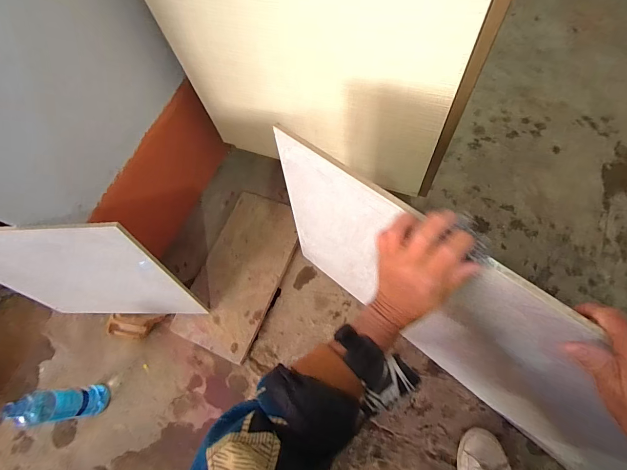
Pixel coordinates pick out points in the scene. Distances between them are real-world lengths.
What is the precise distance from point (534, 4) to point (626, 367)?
4.078 ft

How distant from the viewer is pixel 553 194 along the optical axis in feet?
2.667

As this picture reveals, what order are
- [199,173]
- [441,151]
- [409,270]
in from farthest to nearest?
[199,173] → [441,151] → [409,270]

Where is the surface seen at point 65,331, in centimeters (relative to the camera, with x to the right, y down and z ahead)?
(-65.6, 25.4, 85.0)

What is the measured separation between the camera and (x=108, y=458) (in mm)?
731

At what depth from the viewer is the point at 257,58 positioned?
0.558 m

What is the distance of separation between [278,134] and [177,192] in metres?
0.528

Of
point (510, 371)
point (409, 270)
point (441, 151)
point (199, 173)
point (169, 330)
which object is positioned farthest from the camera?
point (199, 173)

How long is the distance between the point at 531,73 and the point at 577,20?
250mm

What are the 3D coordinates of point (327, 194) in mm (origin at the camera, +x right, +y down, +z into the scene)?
(19, -58, 462)

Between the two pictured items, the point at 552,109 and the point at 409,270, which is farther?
the point at 552,109

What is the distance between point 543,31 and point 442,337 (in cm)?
105.7

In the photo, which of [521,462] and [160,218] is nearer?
[521,462]

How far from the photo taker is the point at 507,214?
31.83 inches

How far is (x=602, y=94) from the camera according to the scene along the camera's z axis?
0.906 metres

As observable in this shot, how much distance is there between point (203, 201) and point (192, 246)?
13.1 centimetres

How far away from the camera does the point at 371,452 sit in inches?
26.78

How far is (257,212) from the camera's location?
0.874 metres

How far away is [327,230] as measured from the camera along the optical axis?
0.570 m

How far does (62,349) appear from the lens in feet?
2.769

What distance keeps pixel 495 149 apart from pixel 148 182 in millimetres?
885

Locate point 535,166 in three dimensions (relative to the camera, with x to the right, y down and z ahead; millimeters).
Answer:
(563, -176, 851)

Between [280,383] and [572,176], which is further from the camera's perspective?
[572,176]
